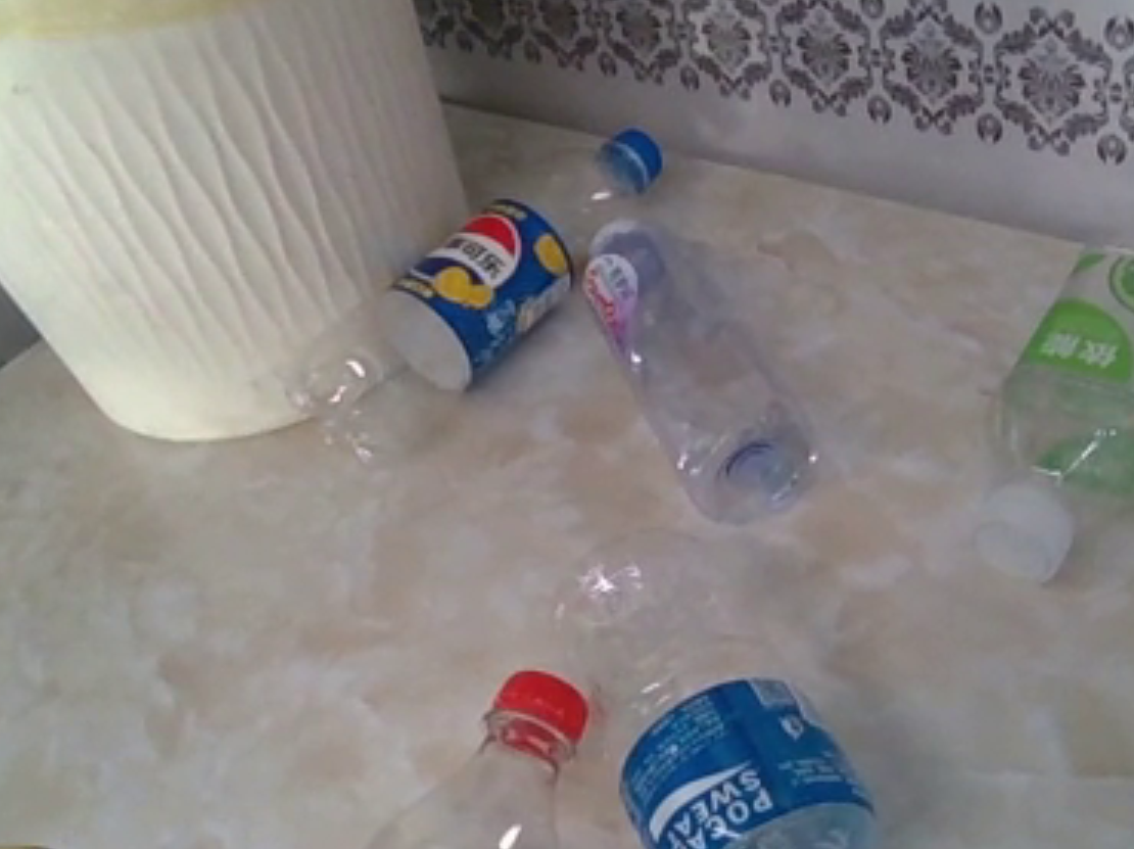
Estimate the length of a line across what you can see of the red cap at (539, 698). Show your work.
Actual span ≈ 2.8 cm
Endpoints: (507, 684), (585, 719)
Apparent span = sqrt((585 - 507)^2 + (719 - 684)^2) = 85 px
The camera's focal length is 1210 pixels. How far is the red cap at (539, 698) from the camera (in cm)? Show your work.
Depth = focal length * actual span / apparent span = 1210 * 2.8 / 85 = 39.9 cm
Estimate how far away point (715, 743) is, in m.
0.34
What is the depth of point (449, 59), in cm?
79.2
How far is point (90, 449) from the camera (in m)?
0.60
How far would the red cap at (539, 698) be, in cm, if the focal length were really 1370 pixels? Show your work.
Depth = focal length * actual span / apparent span = 1370 * 2.8 / 85 = 45.1 cm
